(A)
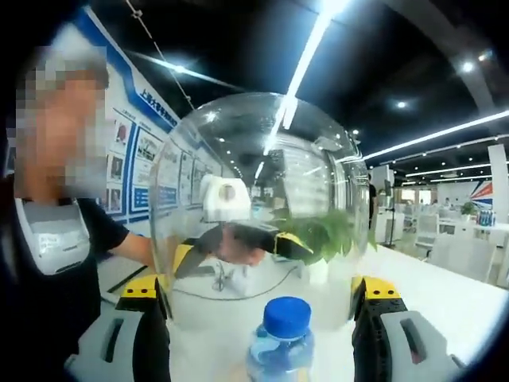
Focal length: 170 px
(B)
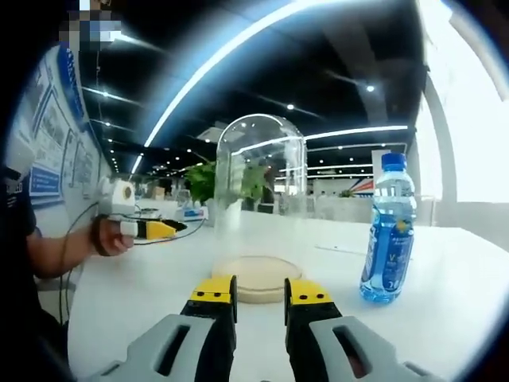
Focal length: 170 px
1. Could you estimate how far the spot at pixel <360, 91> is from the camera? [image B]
Around 220 cm.
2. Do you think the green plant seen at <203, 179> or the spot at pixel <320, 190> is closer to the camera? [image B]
Closer: the green plant seen at <203, 179>
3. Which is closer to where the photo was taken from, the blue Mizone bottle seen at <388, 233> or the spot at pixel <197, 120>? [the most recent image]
I'd say the blue Mizone bottle seen at <388, 233>.
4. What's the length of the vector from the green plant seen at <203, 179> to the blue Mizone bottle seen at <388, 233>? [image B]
That's roughly 60 cm.
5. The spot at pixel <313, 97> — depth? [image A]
It's about 247 cm away.
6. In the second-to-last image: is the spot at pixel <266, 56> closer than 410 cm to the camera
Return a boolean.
True
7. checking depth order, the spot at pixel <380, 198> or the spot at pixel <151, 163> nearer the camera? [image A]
It's the spot at pixel <151, 163>.
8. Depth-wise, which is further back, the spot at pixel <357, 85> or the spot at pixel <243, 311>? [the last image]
That's the spot at pixel <357, 85>.
